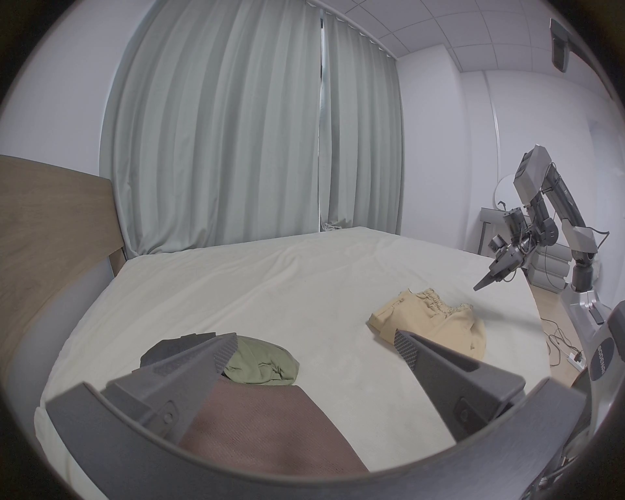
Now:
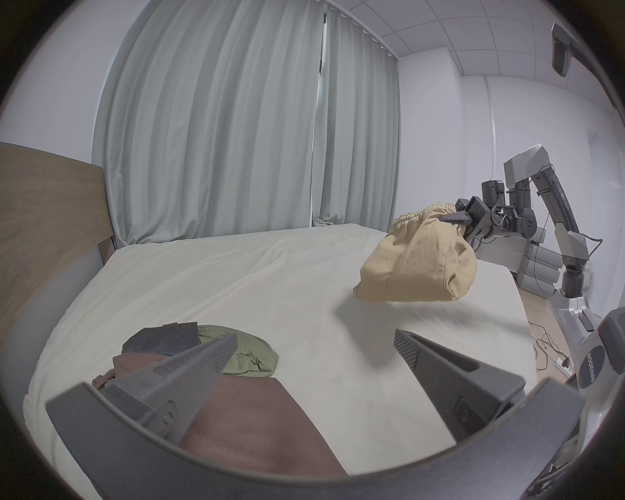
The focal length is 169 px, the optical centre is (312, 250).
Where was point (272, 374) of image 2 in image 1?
[294, 382]
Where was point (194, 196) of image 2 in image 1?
[203, 205]
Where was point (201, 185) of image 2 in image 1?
[209, 195]
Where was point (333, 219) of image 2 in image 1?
[341, 223]
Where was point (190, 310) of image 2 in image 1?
[206, 320]
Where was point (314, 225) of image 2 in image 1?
[323, 229]
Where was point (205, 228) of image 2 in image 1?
[215, 236]
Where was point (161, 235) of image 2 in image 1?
[172, 245]
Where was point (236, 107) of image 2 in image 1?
[240, 116]
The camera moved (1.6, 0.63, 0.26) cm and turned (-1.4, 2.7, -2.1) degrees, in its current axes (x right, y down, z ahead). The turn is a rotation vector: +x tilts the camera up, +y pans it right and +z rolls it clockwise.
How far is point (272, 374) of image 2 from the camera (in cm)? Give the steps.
In image 1: (294, 382)
Lens distortion: too large to triangulate
Depth by eye ≈ 23.1 cm
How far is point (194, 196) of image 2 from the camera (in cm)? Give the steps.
In image 1: (203, 205)
Lens distortion: too large to triangulate
Depth by eye ≈ 86.2 cm
